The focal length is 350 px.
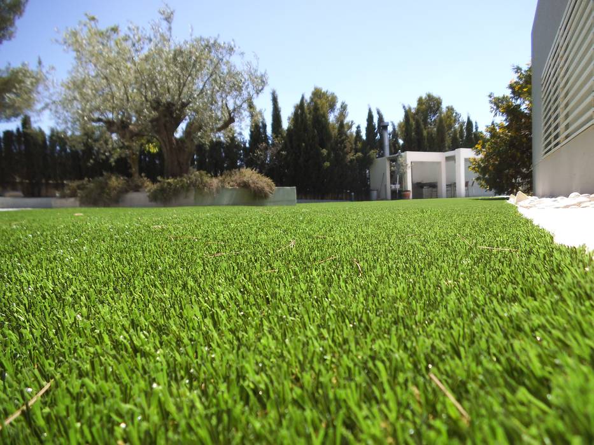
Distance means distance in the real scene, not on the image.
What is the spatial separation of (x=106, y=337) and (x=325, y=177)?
24.6 metres

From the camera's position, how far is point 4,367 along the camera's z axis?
79 cm

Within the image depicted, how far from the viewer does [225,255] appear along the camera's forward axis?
1.96 metres

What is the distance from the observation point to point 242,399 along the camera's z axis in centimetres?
59

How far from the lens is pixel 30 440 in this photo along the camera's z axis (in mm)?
539

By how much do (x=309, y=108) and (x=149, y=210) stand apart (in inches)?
736

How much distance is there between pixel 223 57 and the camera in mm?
16016

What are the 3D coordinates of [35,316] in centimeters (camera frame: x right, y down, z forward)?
(-80, 29, 109)

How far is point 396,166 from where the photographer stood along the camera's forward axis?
27.8 metres

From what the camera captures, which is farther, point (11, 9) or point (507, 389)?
point (11, 9)

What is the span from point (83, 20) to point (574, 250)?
845 inches

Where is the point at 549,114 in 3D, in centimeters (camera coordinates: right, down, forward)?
(532, -227, 743)

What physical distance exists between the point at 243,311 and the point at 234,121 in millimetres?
17408

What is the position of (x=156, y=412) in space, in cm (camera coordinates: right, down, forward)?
(-22, 30, 55)

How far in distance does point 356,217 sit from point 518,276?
367cm

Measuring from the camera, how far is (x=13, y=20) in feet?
53.7

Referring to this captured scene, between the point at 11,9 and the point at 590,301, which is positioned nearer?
the point at 590,301

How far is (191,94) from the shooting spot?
15.7 metres

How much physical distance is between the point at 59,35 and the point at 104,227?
57.4ft

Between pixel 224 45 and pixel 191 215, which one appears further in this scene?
pixel 224 45

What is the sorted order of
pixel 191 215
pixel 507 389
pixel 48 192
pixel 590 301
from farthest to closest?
1. pixel 48 192
2. pixel 191 215
3. pixel 590 301
4. pixel 507 389

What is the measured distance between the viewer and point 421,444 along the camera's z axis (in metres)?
0.43

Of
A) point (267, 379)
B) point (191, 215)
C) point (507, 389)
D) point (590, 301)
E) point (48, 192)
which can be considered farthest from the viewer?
point (48, 192)
